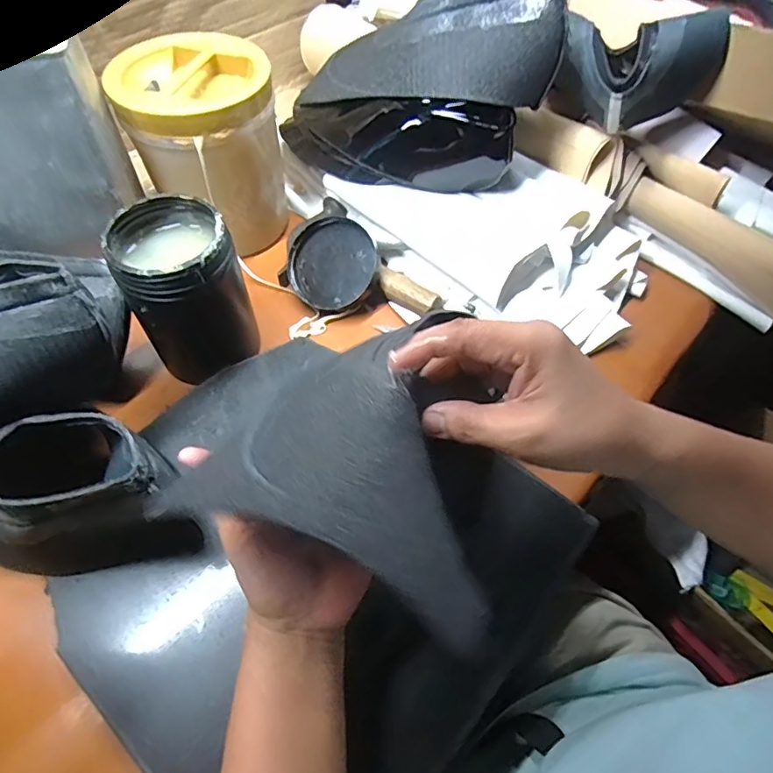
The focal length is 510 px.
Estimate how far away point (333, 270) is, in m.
0.518
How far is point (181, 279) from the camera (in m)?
0.399
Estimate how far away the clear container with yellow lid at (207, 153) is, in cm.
51.8
